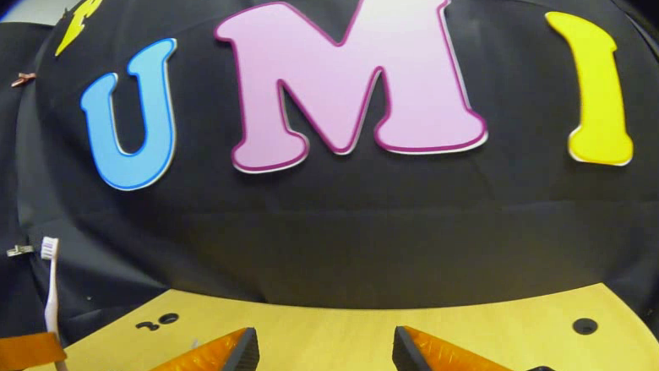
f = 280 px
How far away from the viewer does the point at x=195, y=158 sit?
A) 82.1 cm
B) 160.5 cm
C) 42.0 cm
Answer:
C
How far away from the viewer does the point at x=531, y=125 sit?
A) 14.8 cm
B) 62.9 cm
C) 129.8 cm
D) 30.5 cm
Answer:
D
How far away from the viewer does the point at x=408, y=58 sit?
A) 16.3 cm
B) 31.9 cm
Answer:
B
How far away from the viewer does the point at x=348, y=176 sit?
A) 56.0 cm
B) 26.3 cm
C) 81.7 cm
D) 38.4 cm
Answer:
D
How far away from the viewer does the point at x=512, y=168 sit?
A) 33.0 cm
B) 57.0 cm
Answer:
A
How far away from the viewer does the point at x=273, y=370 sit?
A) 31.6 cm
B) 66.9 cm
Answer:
A
